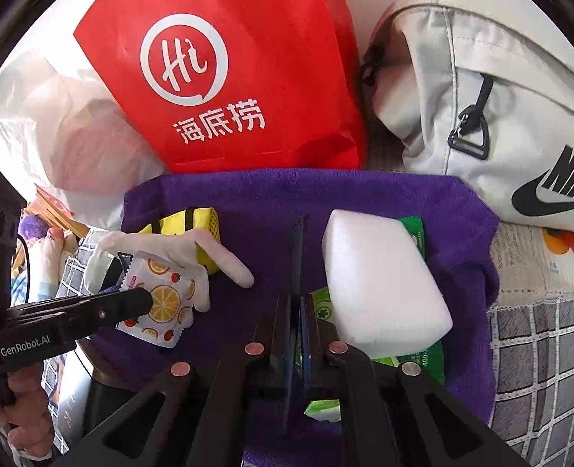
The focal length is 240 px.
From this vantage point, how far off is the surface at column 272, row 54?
12.0 centimetres.
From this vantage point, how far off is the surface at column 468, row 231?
11.8 centimetres.
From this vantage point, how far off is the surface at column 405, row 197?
16.3 centimetres.
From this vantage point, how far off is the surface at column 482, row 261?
10.4 centimetres.
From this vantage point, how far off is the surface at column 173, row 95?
15.9 centimetres.
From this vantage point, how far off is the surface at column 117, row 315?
11.5 centimetres.
